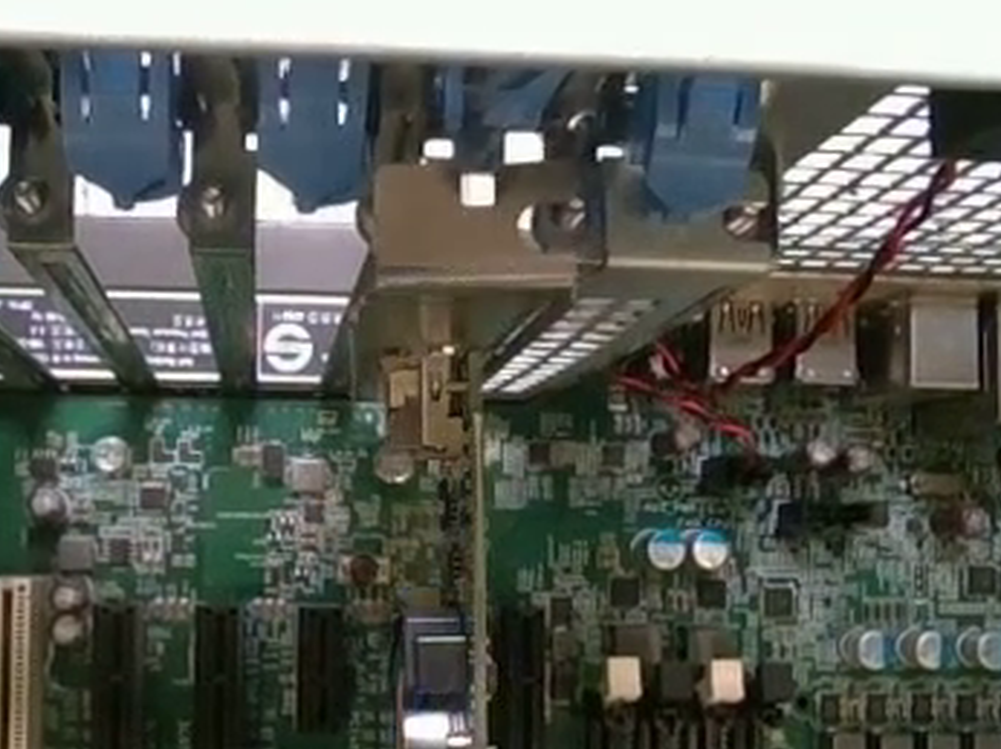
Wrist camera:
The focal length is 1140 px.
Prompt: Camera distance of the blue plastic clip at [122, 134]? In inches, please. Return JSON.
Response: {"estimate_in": 4.5}

